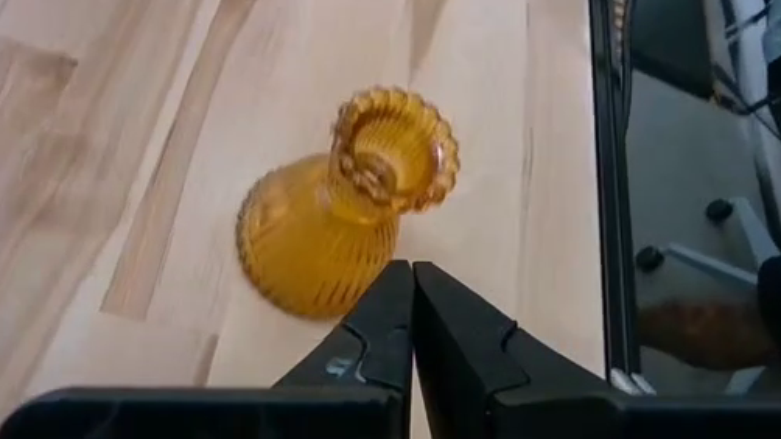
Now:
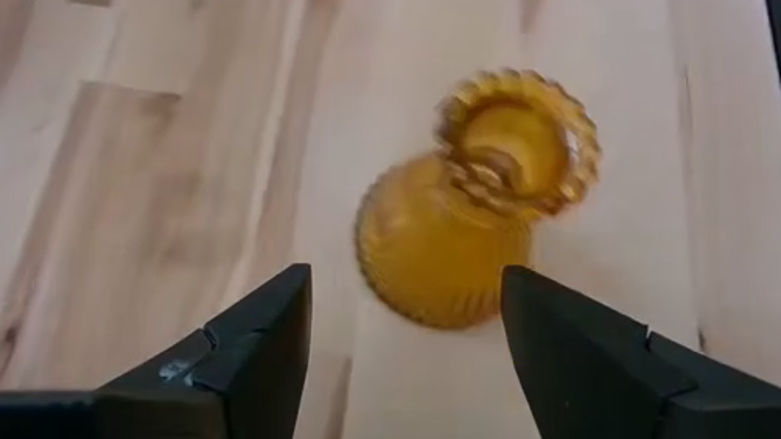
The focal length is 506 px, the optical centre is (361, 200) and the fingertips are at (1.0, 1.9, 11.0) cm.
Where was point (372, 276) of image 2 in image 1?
[249, 262]
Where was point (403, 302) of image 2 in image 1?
[274, 290]
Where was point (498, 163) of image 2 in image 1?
[378, 168]
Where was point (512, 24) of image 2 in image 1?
[402, 62]
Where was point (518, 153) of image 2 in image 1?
[395, 161]
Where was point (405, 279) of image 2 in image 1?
[279, 268]
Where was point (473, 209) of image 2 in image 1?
[354, 199]
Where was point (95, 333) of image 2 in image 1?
out of view
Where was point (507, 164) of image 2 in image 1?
[385, 169]
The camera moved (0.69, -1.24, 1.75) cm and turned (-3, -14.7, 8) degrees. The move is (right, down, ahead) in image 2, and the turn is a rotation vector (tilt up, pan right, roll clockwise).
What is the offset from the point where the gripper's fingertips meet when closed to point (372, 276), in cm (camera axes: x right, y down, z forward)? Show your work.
Same point in image 1: (249, 262)
Lens distortion: small
Corrected for the turn = (249, 262) rotated by (3, 14.7, -8) degrees = (388, 240)
Disparity in y = 240 - 276 = -36 px
Pixels from centre = 240 - 200 = 40 px
Depth = (focal length * move down - pixels from centre * move ahead) / disparity = (506 * (-1.24) - 40 * 1.75) / (-36) = (-627.44 - 70) / (-36) = -697.44 / (-36) = 19.4 cm
Right of the camera = (x - centre x) * depth / focal length = (372 - 361) * 19.4 / 506 = 0.4 cm
Down from the camera = (y - centre y) * depth / focal length = (276 - 200) * 19.4 / 506 = 2.9 cm
From the fingertips = (right, down, depth) - fingertips = (0.4, 2.9, 19.4) - (1.0, 1.9, 11.0) = (-0.6, 1.0, 8.4) cm
Between the fingers? no
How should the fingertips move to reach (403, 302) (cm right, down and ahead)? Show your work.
Same point in image 1: (274, 290)
Lens distortion: small
Corrected for the turn = (274, 290) rotated by (3, 14.7, -8) degrees = (416, 264)
Disparity in y = 264 - 302 = -38 px
Pixels from centre = 264 - 200 = 64 px
Depth = (focal length * move down - pixels from centre * move ahead) / disparity = (506 * (-1.24) - 64 * 1.75) / (-38) = (-627.44 - 112) / (-38) = -739.44 / (-38) = 19.5 cm
Right of the camera = (x - centre x) * depth / focal length = (403 - 361) * 19.5 / 506 = 1.6 cm
Down from the camera = (y - centre y) * depth / focal length = (302 - 200) * 19.5 / 506 = 3.9 cm
From the fingertips = (right, down, depth) - fingertips = (1.6, 3.9, 19.5) - (1.0, 1.9, 11.0) = (0.6, 2.0, 8.5) cm
Between the fingers? no
